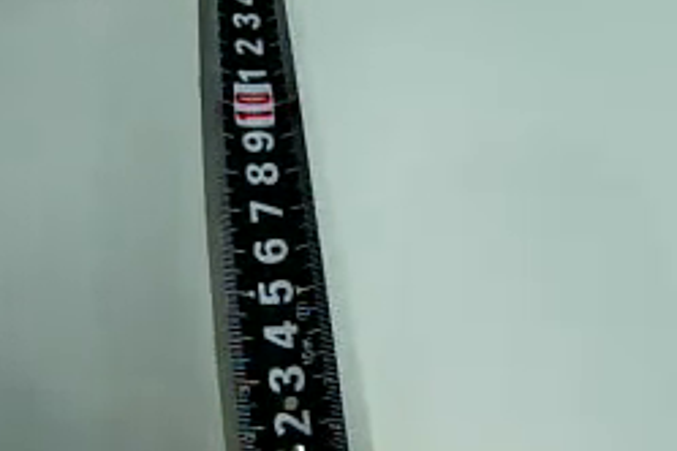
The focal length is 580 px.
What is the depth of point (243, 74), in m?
0.143
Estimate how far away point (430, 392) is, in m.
0.131
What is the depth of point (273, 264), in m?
0.122
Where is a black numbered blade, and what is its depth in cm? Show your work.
Pixel: (273, 300)
Opposite edges: (213, 204), (310, 192)
Apparent size = sqrt((310 - 213)**2 + (204 - 192)**2) = 98 px
Real size ~ 2.2 cm
Depth = focal length * real size / apparent size = 580 * 2.2 / 98 = 13.0 cm
